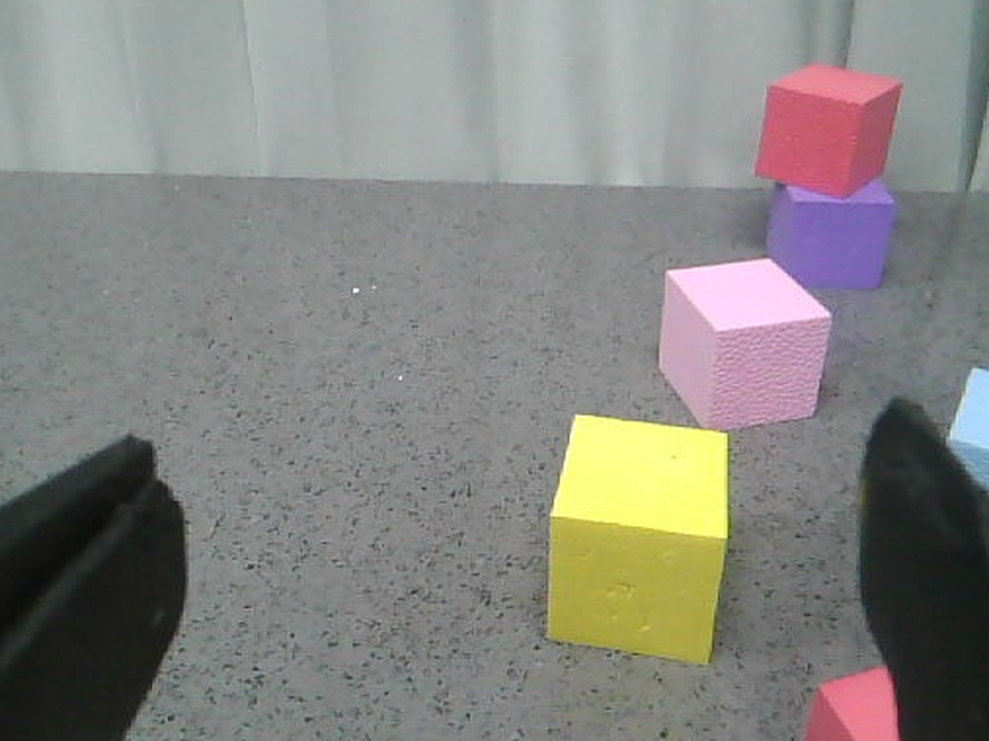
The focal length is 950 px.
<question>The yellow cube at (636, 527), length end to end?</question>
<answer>83mm</answer>
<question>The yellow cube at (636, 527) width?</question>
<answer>59mm</answer>
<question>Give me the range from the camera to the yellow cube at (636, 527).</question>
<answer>324mm</answer>
